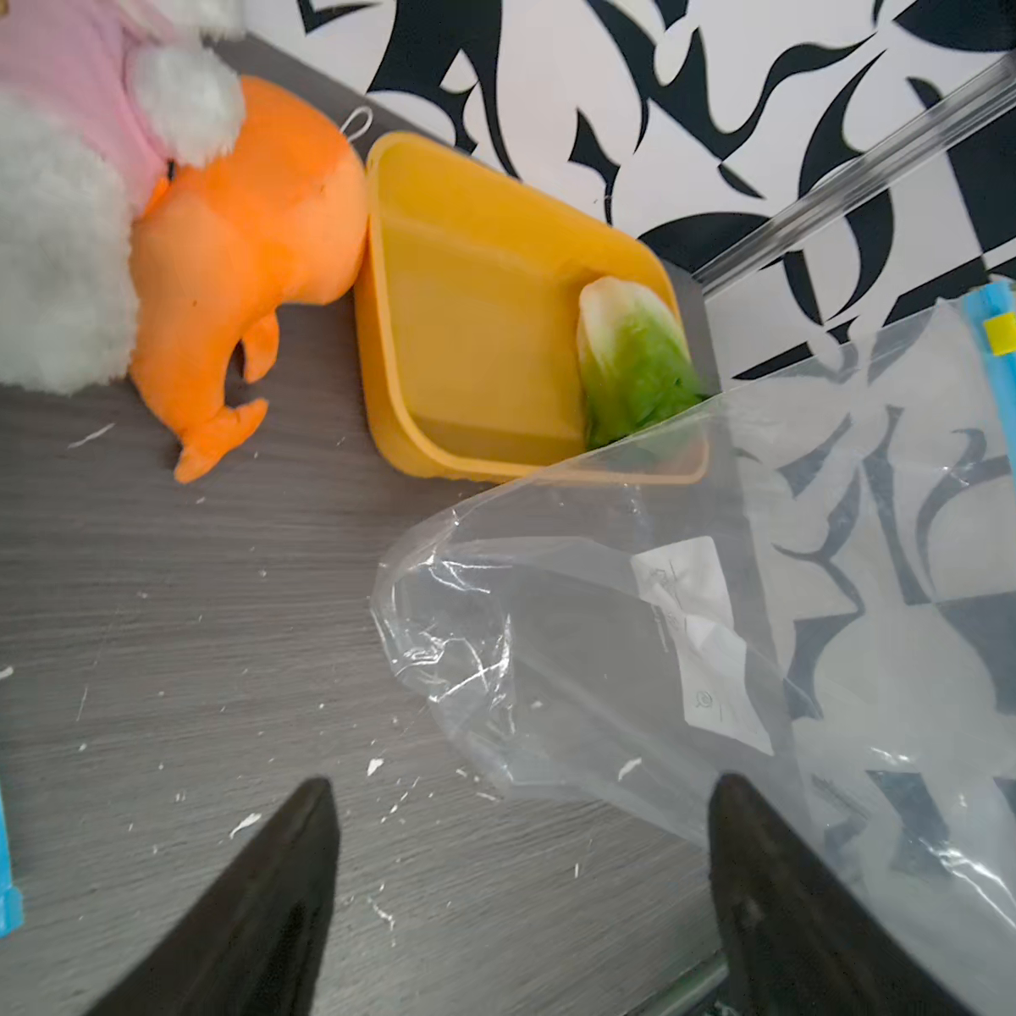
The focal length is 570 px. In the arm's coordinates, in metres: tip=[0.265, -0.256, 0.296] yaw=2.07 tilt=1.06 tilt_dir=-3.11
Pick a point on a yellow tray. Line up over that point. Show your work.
Yellow tray: at (461, 335)
Going straight down, the gripper lands at: (177, 776)
Offset right in the picture ≈ 0.147 m
Offset up in the picture ≈ 0.322 m
Picture right, in the arm's axes = (cos(yaw), sin(yaw)) = (cos(2.07), sin(2.07)) = (-0.479, 0.878)
Picture up, in the arm's axes = (-sin(yaw), cos(yaw)) = (-0.878, -0.479)
Move = offset right × picture right + offset up × picture up = 0.147 × (-0.479, 0.878) + 0.322 × (-0.878, -0.479) = (-0.353, -0.025) m
New position = tip + move = (0.265, -0.256) + (-0.353, -0.025) = (-0.088, -0.281) m
Length of the move = √((-0.353)² + (-0.025)²) = 0.354 m
Lined up to begin with (within 0.02 m)? 0.354 ≥ 0.02, so no
